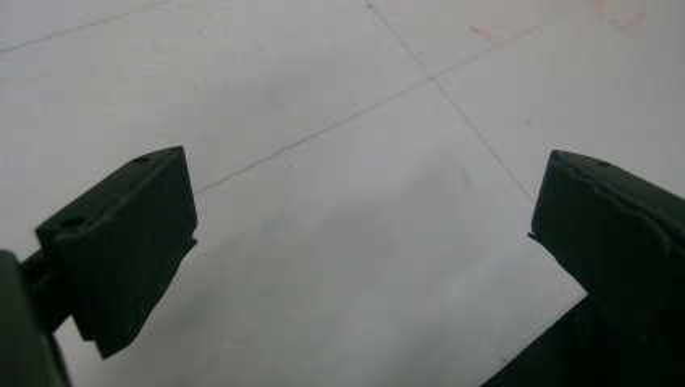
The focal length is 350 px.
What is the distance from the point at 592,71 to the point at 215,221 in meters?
0.19

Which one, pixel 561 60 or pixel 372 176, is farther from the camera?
pixel 561 60

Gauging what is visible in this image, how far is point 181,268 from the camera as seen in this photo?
0.12 meters

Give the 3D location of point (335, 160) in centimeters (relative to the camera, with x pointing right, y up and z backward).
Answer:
(-0.3, 1.3, -13.9)

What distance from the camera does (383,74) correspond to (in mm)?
157

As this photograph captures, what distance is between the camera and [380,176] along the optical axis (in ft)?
0.45

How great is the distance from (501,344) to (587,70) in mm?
142

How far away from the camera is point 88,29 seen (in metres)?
0.15

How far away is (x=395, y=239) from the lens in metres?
0.13

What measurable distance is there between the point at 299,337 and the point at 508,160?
0.361 ft

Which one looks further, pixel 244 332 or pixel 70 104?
pixel 70 104

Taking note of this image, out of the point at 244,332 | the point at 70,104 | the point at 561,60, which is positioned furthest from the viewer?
the point at 561,60

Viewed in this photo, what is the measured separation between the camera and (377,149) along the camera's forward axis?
0.14 metres

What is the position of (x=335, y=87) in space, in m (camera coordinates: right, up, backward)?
(-0.003, 0.046, -0.151)

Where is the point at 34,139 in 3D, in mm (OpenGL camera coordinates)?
(-112, 20, -126)

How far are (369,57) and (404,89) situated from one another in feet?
0.07

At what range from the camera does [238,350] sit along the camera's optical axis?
0.359 ft

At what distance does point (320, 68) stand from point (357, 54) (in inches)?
0.77

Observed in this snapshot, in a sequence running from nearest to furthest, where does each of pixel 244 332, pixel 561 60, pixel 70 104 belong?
pixel 244 332 < pixel 70 104 < pixel 561 60

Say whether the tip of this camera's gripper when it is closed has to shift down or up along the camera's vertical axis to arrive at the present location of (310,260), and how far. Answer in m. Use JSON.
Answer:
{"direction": "down", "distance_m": 0.028}

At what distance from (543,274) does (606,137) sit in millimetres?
78

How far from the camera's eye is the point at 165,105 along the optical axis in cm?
13.8

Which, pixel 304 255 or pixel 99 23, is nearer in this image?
pixel 304 255

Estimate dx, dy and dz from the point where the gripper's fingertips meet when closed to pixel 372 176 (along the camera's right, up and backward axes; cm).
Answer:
(0.7, 0.2, -3.0)

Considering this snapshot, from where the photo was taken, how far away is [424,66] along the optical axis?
161 mm

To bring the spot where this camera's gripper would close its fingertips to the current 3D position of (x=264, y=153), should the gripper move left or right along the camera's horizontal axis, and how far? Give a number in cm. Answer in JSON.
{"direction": "left", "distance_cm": 3.5}

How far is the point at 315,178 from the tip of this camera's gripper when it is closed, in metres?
0.03
